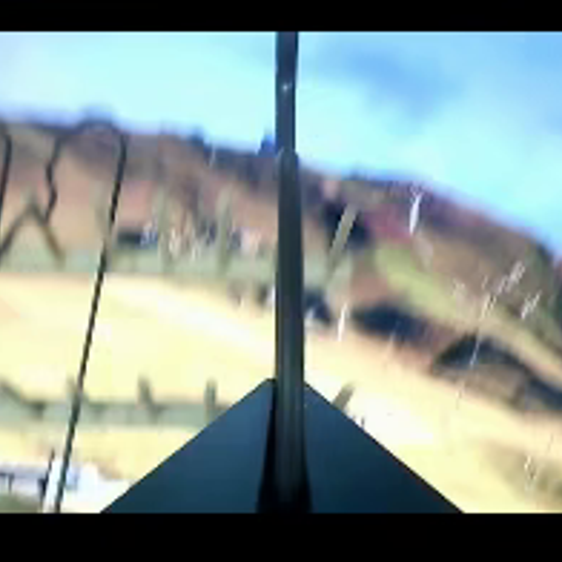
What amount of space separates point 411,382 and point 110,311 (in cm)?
21.4

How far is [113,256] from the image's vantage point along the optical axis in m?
0.48

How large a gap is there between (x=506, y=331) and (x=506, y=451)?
84mm

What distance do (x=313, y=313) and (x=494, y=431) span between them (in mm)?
148

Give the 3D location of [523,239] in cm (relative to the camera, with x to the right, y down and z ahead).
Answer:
(18.1, -3.1, 51.7)

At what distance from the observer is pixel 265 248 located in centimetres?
48.9

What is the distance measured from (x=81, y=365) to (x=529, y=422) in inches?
12.19

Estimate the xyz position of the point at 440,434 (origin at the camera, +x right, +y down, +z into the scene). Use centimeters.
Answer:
(10.9, 10.5, 47.2)

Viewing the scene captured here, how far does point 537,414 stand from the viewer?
0.48m

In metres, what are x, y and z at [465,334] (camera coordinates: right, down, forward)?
(0.132, 0.038, 0.493)

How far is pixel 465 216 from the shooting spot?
516 mm

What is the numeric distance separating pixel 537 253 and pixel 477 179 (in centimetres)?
7.2

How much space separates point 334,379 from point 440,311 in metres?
0.09

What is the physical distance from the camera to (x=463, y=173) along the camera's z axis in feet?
1.67

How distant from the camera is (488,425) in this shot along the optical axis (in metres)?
0.48

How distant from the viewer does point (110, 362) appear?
0.46 metres

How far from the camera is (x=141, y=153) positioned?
502 mm

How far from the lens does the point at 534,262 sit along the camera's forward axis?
513 mm
